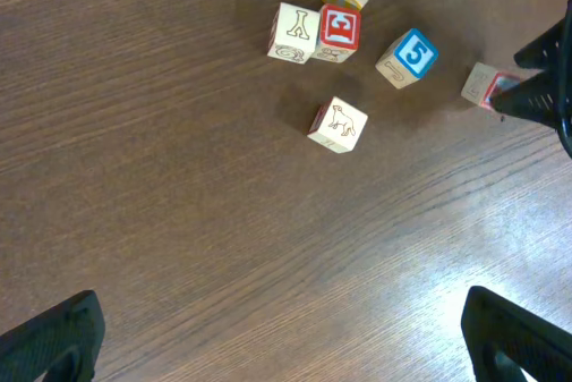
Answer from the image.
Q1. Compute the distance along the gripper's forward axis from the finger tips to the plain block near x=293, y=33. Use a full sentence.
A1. Measured along the approach axis, the fingertips are short of the plain block near x=293, y=33 by 21.0 cm.

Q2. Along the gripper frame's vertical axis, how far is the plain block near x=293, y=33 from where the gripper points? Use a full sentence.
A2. The up/down move of the end effector in its own frame that lines it up with the plain block near x=293, y=33 is 5.0 cm up.

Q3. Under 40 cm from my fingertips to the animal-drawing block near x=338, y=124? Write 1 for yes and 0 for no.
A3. 1

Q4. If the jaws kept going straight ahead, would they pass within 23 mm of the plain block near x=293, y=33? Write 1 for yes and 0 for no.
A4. 0

